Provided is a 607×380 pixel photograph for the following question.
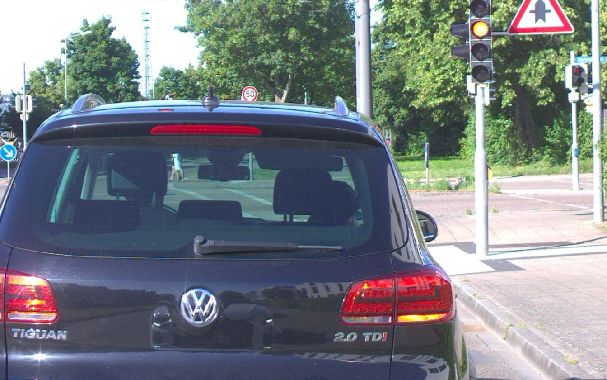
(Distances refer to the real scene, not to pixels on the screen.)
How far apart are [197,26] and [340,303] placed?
216 ft

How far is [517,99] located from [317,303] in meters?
45.4

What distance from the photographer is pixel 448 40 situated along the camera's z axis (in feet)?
163

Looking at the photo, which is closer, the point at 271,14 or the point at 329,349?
the point at 329,349

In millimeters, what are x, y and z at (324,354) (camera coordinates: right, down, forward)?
(63, 499, 4744)

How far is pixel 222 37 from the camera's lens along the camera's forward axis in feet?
223

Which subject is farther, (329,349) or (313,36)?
(313,36)

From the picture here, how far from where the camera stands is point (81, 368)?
4.82 meters

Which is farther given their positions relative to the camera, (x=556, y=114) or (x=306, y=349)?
(x=556, y=114)

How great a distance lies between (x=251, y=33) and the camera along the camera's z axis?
67166 mm

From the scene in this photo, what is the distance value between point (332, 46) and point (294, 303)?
212 feet

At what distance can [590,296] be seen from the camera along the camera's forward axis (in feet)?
46.1

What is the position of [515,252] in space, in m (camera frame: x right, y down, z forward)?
(2.76, 0.80, 20.17)

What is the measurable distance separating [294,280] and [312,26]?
63.0 m

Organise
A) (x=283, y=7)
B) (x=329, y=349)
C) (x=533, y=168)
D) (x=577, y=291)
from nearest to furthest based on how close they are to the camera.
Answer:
(x=329, y=349), (x=577, y=291), (x=533, y=168), (x=283, y=7)

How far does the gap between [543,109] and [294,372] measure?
48191 mm

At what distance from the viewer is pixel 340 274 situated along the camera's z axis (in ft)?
15.5

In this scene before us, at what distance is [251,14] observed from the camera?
66.9 meters

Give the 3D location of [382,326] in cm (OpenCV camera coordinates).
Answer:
(24, 41, 475)

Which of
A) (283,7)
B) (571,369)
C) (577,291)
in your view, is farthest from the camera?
(283,7)

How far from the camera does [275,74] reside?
226 feet

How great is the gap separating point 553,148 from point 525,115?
693 cm

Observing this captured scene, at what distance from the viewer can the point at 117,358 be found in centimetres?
470
